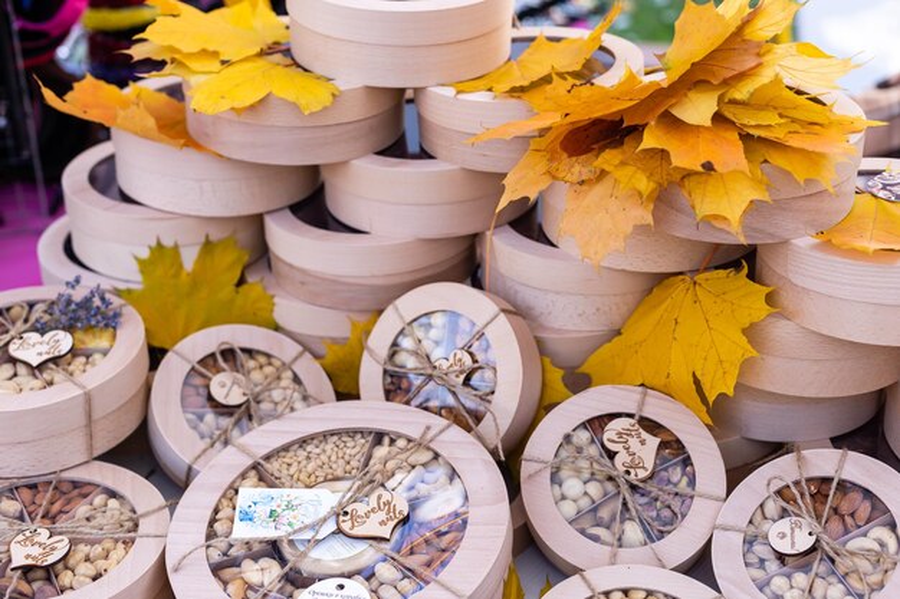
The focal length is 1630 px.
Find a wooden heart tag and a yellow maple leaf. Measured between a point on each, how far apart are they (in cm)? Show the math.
Wooden heart tag: at (374, 516), depth ≈ 127.1 cm
Yellow maple leaf: at (686, 338), depth ≈ 136.5 cm
Difference across the image ≈ 29.2 cm
Depth difference = 136.5 - 127.1 = 9.4 cm
Distance = √(difference across the image² + depth difference²) = √(29.2² + 9.4²) = 30.7 cm
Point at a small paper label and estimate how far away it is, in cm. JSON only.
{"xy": [282, 512], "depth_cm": 128.0}
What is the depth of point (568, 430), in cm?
136.3
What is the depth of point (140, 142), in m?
1.514
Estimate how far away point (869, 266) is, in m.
1.271
